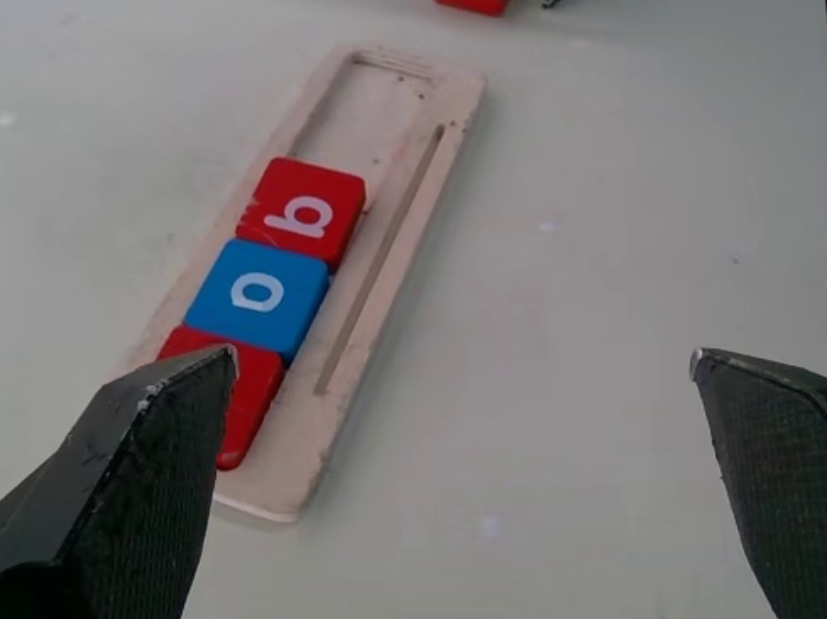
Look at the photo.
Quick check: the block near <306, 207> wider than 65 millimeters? Nope
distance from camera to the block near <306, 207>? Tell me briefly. Maybe 203 millimeters.
